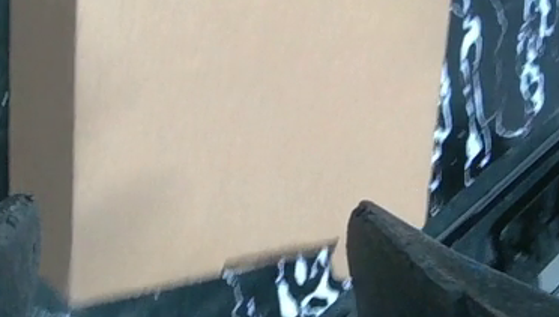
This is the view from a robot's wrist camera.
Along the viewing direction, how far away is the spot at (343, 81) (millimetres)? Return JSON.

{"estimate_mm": 262}

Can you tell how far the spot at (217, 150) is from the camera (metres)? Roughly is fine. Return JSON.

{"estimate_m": 0.23}

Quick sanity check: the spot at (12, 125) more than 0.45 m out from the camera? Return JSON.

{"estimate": false}

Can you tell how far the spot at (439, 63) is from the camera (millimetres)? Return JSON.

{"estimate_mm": 296}

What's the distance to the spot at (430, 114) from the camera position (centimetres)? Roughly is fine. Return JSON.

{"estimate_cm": 30}

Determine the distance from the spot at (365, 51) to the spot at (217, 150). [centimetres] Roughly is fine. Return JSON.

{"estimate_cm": 8}

